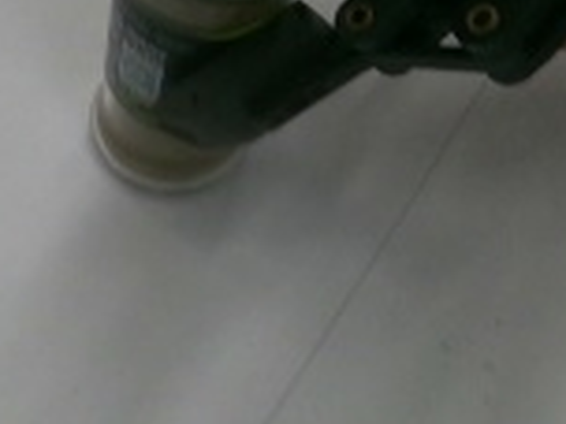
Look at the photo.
Prompt: Tell me: the spot at pixel (467, 236) or the small jar seen at (176, 57), which is nearer the camera?
Response: the small jar seen at (176, 57)

Prompt: Where along the depth axis is the spot at pixel (351, 172), counting from the camera? No need to be exact.
Response: ~22 cm

Prompt: Which of the two, the spot at pixel (176, 407) or the spot at pixel (251, 35), is further from the camera?
Response: the spot at pixel (176, 407)

Prompt: distance from camera to the spot at pixel (411, 306)? No need to be exact.
Response: ~21 cm

